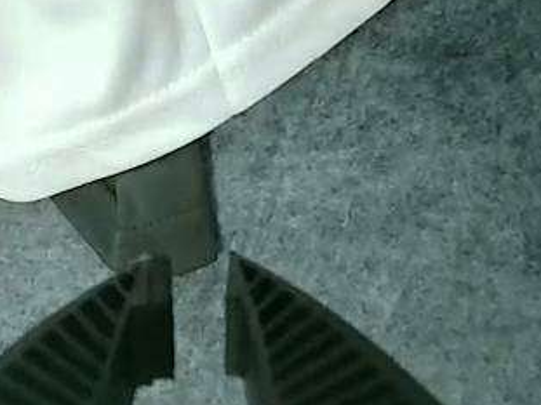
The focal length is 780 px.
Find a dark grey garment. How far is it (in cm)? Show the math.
Pixel: (152, 211)
Endpoints: (91, 245), (213, 198)
Size in the image = √((213 - 91)² + (245 - 198)²) = 131 px
Physical size ≈ 4.0 cm
Depth = focal length · physical size / size in the image = 780 · 4.0 / 131 = 23.8 cm
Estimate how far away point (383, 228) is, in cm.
23.4
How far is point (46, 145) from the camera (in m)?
0.220
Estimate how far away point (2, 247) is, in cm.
24.6
